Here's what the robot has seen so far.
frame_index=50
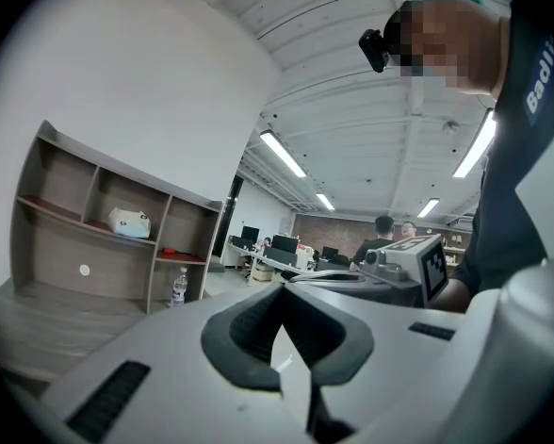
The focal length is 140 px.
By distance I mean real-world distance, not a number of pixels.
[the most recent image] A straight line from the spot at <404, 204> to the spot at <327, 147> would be 3.03 metres long.
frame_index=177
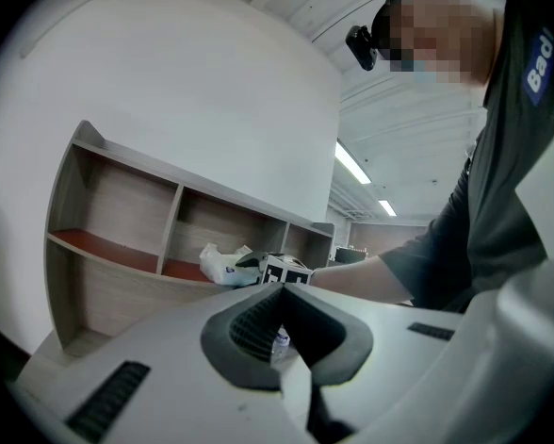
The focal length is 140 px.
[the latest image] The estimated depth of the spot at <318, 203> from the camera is 0.72 metres.
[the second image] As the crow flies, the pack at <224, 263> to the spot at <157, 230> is 0.23 metres.
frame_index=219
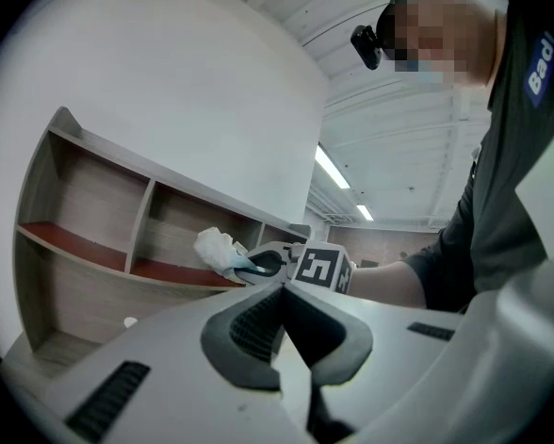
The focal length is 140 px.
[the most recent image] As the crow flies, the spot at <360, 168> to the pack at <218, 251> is 2.96 metres.
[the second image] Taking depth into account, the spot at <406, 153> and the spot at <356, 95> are 1.35 metres apart.
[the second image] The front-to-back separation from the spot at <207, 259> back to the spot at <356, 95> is 0.84 metres.
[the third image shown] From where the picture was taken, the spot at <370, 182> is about 2.71 metres away.
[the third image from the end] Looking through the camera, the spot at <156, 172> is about 0.54 metres away.
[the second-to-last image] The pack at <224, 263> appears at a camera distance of 0.34 metres.
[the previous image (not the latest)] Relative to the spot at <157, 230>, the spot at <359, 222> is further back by 4.51 metres.
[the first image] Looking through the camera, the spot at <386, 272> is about 0.13 metres away.
